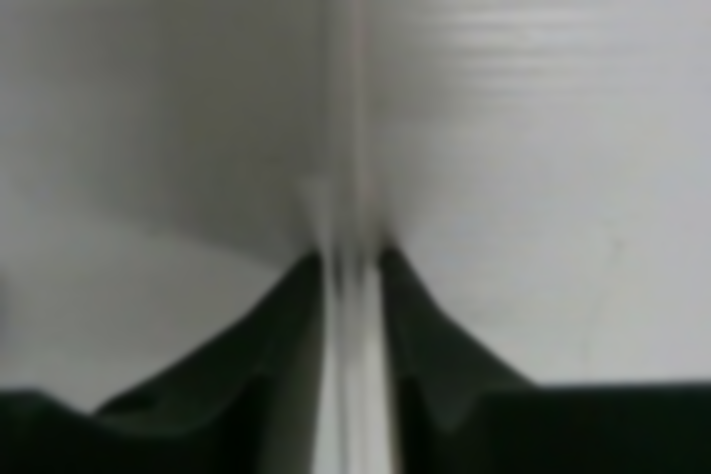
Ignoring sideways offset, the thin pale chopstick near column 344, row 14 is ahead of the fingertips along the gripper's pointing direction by 1.0 centimetres.
